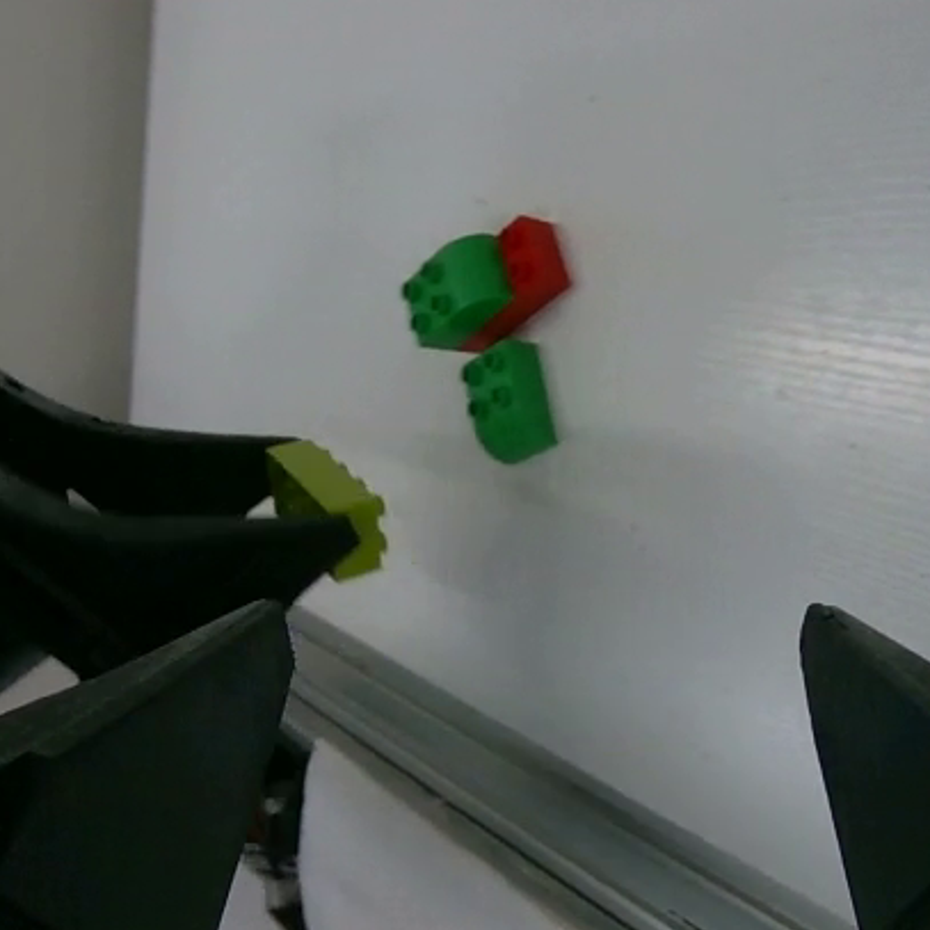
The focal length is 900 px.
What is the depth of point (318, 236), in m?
0.526
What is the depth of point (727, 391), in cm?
32.8
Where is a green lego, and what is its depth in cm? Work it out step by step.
Location: (508, 410)
Edge pixels: (495, 345), (520, 459)
Size in the image = sqrt((520 - 495)^2 + (459 - 345)^2) = 117 px
Real size: about 5.0 cm
Depth = focal length * real size / size in the image = 900 * 5.0 / 117 = 38.5 cm
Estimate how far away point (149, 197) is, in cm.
71.2
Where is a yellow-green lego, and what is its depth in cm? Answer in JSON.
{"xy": [311, 480], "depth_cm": 34.5}
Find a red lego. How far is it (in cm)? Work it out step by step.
Location: (528, 245)
Edge pixels: (508, 334), (547, 222)
Size in the image = sqrt((547 - 508)^2 + (334 - 222)^2) = 119 px
Real size: about 5.2 cm
Depth = focal length * real size / size in the image = 900 * 5.2 / 119 = 39.3 cm
